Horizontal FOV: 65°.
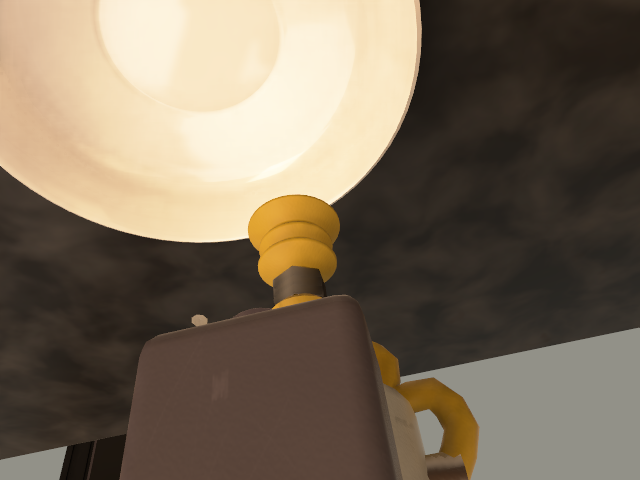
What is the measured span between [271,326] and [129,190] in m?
0.173

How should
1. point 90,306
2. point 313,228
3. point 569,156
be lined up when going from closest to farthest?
point 313,228, point 569,156, point 90,306

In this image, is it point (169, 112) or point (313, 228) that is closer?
point (313, 228)

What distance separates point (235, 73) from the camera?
203 mm

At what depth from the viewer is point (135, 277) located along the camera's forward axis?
297mm

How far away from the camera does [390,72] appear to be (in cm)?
18.3

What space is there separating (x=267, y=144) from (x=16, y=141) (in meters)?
0.097

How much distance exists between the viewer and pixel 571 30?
0.696 feet

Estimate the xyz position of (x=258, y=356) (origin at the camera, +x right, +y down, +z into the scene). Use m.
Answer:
(-0.008, 0.015, 0.063)

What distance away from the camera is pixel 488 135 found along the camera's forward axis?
248 millimetres

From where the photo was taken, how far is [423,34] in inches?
8.14

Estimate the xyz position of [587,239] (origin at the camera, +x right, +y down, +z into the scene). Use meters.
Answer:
(0.169, 0.000, 0.315)

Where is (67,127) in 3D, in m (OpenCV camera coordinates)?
(-0.102, -0.046, 0.202)

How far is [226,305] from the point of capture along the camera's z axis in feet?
1.069

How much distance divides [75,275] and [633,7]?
0.309m

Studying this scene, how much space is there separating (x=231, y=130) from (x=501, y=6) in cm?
12.3

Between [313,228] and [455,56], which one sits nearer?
[313,228]

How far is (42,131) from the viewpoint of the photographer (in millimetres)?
195

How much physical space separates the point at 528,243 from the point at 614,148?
0.075 m

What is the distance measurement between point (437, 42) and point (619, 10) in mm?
77

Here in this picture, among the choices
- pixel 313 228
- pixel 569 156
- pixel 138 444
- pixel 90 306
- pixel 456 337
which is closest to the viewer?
pixel 138 444

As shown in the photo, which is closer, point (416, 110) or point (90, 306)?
point (416, 110)

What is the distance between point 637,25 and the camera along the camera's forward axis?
0.701ft
